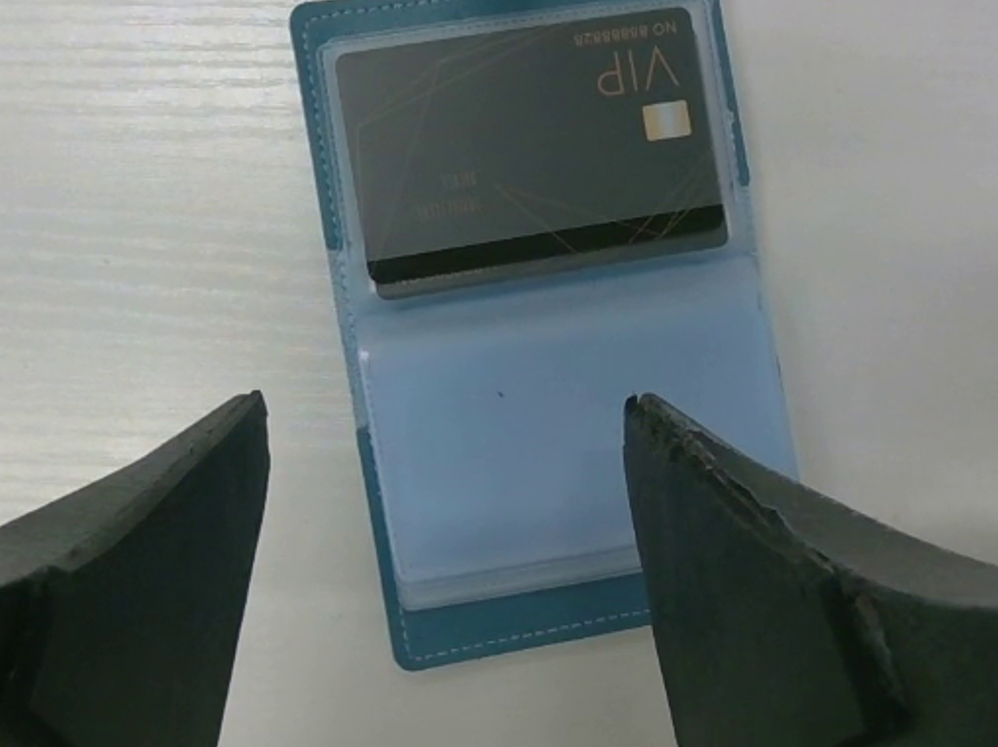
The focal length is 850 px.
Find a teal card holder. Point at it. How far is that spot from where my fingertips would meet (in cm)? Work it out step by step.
Where the fingertips would meet: at (443, 410), depth ≈ 15.0 cm
Teal card holder: at (530, 432), depth ≈ 19.3 cm
Forward = object depth - fingertip depth = 19.3 - 15.0 = 4.3 cm
Right of the fingertips ≈ 1.9 cm
Down from the fingertips ≈ 1.0 cm
Distance = sqrt(forward^2 + right^2 + down^2) = sqrt(4.3^2 + 1.9^2 + 1.0^2) = 4.8 cm
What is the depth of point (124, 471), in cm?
10.6
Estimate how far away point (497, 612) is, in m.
0.193
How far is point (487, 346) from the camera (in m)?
0.194
